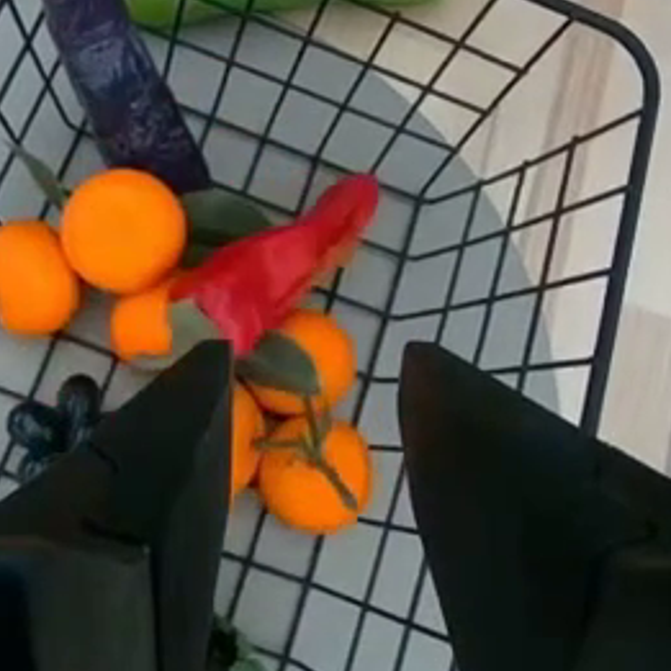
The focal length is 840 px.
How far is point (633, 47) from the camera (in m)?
0.278
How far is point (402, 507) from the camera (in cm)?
35.0
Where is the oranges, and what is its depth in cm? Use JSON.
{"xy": [124, 235], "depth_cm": 30.4}
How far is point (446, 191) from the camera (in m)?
0.401
